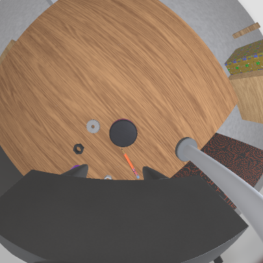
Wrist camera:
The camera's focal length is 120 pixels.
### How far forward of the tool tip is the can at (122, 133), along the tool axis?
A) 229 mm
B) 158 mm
A) 229 mm

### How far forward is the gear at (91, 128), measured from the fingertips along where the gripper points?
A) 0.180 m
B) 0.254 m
B) 0.254 m

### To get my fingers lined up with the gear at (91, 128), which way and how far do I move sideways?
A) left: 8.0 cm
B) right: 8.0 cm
A) left: 8.0 cm

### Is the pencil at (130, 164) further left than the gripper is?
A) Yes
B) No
B) No

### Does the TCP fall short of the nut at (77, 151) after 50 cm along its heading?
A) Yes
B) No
B) No

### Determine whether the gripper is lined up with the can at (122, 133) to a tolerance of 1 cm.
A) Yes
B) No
B) No

